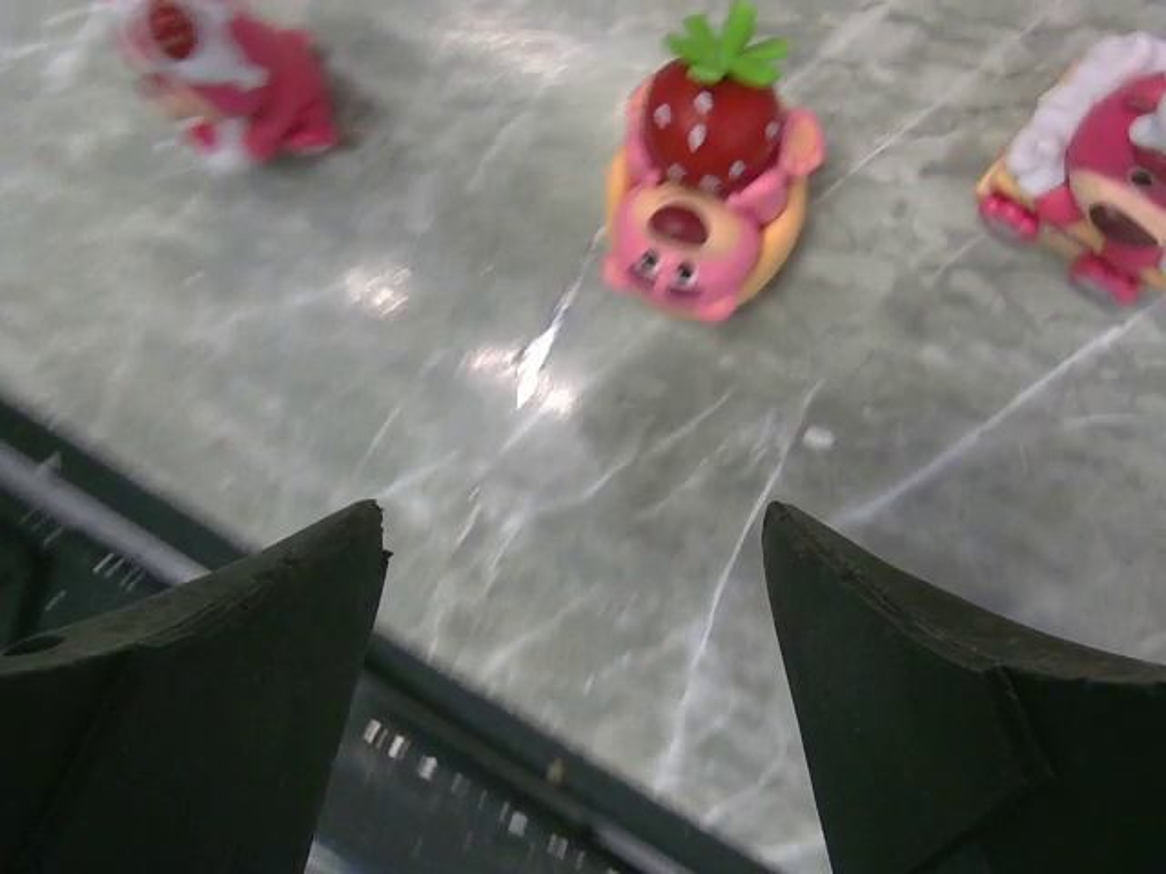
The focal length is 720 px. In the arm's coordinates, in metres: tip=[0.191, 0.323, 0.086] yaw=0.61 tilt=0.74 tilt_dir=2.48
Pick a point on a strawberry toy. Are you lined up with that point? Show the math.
Strawberry toy: at (715, 110)
Going straight down, the gripper lands at: (644, 452)
Error right in the image ~ 0.025 m
Error up in the image ~ 0.085 m
Image right, in the arm's axes = (cos(yaw), sin(yaw)) = (cos(0.61), sin(0.61)) = (0.820, 0.573)
Image up, in the arm's axes = (-sin(yaw), cos(yaw)) = (-0.573, 0.820)
Move = error right * image right + error up * image up = 0.025 * (0.820, 0.573) + 0.085 * (-0.573, 0.820) = (-0.028, 0.084) m
New position = tip + move = (0.191, 0.323) + (-0.028, 0.084) = (0.163, 0.407) m
Length of the move = sqrt((-0.028)**2 + 0.084**2) = 0.089 m
Lined up (within 0.02 m)? 0.089 >= 0.02, so no
